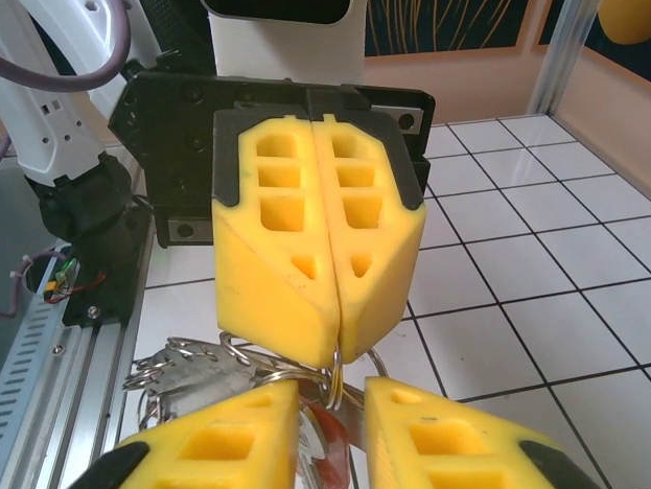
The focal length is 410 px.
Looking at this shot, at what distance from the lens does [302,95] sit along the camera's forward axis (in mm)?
129

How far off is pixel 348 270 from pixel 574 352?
0.428m

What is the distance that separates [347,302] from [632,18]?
0.807m

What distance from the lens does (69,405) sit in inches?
15.08

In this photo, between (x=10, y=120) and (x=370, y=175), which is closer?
(x=370, y=175)

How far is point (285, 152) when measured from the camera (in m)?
0.111

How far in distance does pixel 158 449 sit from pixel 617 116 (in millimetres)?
838

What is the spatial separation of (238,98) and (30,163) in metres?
0.354

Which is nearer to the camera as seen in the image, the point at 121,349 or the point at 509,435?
the point at 509,435

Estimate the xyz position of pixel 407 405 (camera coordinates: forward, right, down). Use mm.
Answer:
(75, 15, 29)

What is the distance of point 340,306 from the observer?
0.080 m

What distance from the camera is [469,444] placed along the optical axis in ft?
0.224

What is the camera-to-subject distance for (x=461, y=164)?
0.667 m

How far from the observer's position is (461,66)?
2.477 ft

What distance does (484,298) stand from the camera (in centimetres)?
46.8

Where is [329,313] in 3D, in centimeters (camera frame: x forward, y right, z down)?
(7.7, 0.1, 1.3)

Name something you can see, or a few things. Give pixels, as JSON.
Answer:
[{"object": "thin silver keyring", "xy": [334, 373]}, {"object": "red tag", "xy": [329, 453]}]

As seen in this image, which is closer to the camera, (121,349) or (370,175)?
(370,175)
